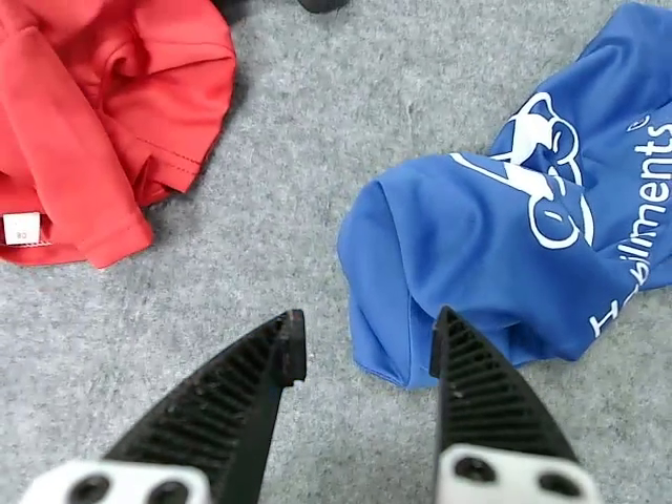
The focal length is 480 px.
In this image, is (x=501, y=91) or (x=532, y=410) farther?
(x=501, y=91)

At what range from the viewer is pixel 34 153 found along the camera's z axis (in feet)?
0.706

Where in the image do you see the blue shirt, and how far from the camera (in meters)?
(504, 252), 0.212 meters

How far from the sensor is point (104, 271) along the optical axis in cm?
27.2

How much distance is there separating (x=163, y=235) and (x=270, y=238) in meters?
0.061

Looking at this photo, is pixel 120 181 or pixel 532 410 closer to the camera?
pixel 532 410

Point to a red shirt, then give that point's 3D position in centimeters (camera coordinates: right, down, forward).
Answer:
(96, 117), at (-10.5, -6.0, 22.2)

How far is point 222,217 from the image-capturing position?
273mm

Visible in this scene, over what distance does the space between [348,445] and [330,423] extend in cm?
1.6

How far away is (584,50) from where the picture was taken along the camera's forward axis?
274 mm

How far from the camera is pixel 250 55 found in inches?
10.67

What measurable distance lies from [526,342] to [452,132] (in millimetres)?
123

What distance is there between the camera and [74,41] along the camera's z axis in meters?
0.218

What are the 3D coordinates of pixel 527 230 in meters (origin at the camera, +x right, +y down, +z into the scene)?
(0.091, -0.007, 0.213)

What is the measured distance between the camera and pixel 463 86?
0.910 feet

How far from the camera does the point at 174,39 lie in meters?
0.240

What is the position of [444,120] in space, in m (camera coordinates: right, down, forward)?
(0.071, -0.073, 0.277)

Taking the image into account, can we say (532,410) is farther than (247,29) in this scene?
No

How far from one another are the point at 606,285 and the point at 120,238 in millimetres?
235
